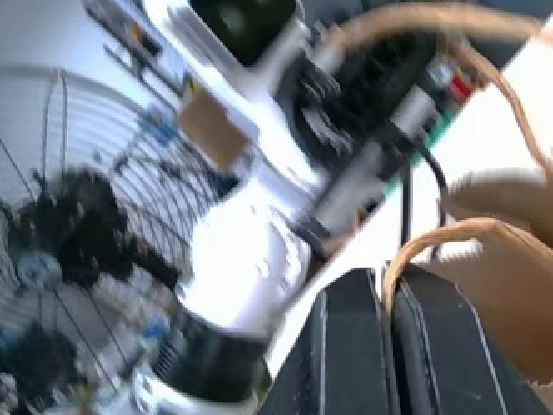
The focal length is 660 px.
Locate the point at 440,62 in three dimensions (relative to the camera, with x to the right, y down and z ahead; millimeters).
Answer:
(62, -55, 244)

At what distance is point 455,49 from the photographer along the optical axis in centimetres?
23.4

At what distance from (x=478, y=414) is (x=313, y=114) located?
7.67 inches

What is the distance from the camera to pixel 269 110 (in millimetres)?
254

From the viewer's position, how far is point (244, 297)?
11.73 inches

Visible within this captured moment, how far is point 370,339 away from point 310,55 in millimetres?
193

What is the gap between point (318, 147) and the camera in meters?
0.246

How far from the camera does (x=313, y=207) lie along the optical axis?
29.1 cm

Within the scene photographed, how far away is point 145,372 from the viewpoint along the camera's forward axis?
12.43 inches

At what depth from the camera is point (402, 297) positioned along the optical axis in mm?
82

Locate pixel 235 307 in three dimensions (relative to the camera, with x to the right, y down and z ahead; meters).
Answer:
(-0.018, 0.045, 0.298)

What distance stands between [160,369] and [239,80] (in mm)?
140

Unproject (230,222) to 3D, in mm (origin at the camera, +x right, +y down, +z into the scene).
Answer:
(-21, 7, 304)

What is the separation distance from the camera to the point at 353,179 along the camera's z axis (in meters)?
0.264

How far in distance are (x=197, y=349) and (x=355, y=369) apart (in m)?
0.242

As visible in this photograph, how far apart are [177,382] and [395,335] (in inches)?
9.46

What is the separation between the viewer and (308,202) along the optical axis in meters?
0.291

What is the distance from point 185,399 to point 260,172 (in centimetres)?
10.8
